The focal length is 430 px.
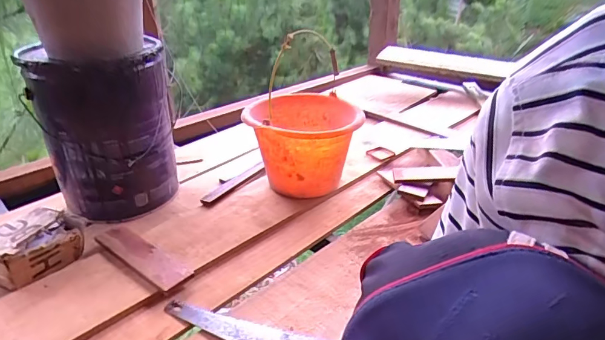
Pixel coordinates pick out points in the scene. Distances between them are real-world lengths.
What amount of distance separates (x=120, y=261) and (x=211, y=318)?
23.7 centimetres

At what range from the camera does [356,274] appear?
822 millimetres

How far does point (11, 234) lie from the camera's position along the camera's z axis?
0.786 meters

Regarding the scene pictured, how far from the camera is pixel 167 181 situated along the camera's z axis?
100.4 cm

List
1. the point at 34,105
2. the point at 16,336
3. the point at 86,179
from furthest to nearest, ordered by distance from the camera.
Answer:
the point at 86,179 → the point at 34,105 → the point at 16,336

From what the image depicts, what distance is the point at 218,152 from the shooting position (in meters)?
1.303

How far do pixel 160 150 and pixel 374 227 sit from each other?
19.36 inches

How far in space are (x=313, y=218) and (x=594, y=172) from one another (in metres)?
0.767

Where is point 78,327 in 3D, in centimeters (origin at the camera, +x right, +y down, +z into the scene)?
(-36.1, 25.4, 69.8)

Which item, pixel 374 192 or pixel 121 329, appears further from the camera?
pixel 374 192

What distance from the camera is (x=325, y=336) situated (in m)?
0.689

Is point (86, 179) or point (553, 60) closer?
point (553, 60)

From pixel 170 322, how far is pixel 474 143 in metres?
0.625

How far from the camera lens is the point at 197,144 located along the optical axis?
1.275 meters

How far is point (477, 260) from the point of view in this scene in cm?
17.3

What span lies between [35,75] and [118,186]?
26.8 cm

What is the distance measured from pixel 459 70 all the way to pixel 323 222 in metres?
0.962

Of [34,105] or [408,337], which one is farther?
[34,105]

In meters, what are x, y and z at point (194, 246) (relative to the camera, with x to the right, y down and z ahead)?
(-0.218, 0.154, 0.871)

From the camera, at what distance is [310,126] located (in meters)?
1.159

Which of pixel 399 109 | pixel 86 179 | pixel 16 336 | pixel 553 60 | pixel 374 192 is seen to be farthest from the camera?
pixel 399 109

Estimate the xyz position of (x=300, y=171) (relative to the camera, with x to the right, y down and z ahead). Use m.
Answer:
(-0.005, 0.003, 0.972)

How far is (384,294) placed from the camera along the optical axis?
0.603ft
